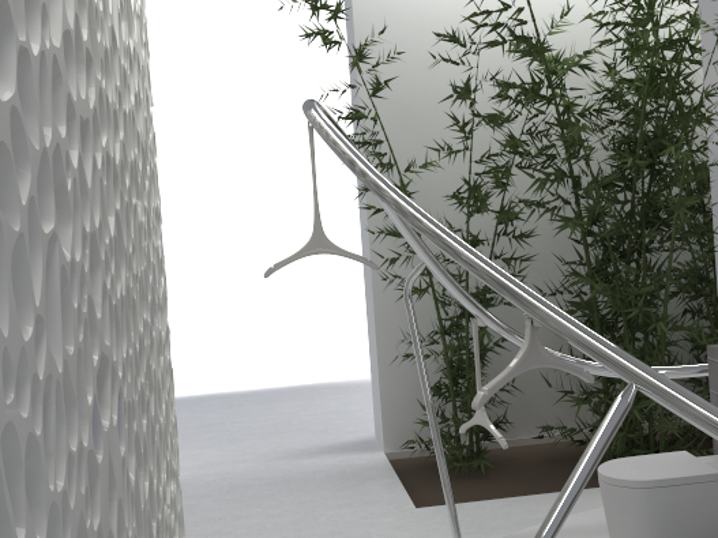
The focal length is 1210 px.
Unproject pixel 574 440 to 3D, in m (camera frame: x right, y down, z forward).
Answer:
(1.29, 1.02, 7.25)

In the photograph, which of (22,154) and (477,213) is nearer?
(22,154)

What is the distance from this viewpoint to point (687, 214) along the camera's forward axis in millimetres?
7214

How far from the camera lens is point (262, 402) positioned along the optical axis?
970 centimetres

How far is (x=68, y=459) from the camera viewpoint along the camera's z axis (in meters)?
2.25

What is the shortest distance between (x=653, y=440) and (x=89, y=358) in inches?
194

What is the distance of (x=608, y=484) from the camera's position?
4.50 m

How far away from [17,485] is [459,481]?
5.54 meters

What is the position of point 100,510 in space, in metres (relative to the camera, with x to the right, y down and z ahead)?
(-0.54, 0.50, 2.60)

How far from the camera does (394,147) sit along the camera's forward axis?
24.9 feet

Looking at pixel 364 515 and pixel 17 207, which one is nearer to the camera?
pixel 17 207

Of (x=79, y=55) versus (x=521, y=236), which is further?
(x=521, y=236)

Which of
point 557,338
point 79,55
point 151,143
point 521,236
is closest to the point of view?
point 79,55

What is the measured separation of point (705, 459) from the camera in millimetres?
4728

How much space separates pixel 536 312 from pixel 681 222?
3904 mm

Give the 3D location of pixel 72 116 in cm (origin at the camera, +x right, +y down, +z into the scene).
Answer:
(-62, -33, 262)

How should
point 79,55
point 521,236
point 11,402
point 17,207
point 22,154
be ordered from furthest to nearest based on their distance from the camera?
point 521,236, point 79,55, point 22,154, point 17,207, point 11,402

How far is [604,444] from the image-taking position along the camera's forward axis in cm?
270

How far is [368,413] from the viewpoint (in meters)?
8.96

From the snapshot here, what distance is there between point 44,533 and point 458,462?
5.40 metres

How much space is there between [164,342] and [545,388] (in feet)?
10.7

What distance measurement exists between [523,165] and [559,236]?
20.2 inches

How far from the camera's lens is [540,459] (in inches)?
293
